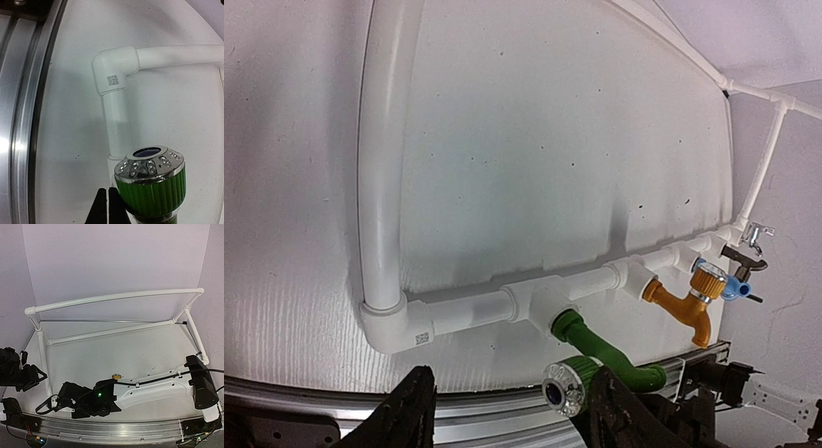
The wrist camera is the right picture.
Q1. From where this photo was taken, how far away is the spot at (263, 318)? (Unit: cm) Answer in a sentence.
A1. The z-distance from the camera to the spot at (263, 318) is 16.9 centimetres.

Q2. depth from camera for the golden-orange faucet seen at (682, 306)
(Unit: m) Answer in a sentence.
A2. From the viewpoint of this photo, the golden-orange faucet seen at (682, 306) is 0.305 metres away.

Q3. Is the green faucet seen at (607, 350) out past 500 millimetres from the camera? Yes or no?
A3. no

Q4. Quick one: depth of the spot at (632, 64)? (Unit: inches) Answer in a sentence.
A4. The spot at (632, 64) lies at roughly 17.3 inches from the camera.

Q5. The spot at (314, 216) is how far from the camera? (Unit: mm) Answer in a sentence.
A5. The spot at (314, 216) sits 196 millimetres from the camera.

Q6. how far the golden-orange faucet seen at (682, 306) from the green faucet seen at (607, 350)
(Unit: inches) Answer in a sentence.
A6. Going straight from the golden-orange faucet seen at (682, 306) to the green faucet seen at (607, 350) covers 5.6 inches.

